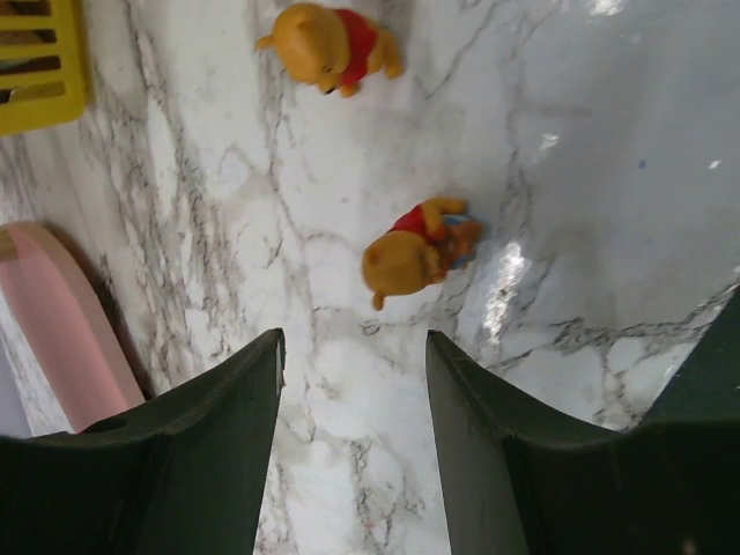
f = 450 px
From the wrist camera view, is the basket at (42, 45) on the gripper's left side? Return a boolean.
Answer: True
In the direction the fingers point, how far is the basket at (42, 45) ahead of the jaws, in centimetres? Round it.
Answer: 19
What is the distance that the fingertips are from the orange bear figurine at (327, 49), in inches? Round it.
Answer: 4
